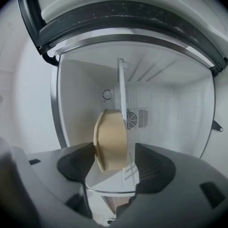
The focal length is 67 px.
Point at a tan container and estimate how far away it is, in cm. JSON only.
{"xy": [111, 140], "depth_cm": 9.0}
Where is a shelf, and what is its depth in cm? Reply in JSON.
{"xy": [122, 88], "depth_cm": 13.1}
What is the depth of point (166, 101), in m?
0.287
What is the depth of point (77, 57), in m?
0.104
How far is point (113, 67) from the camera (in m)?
0.160
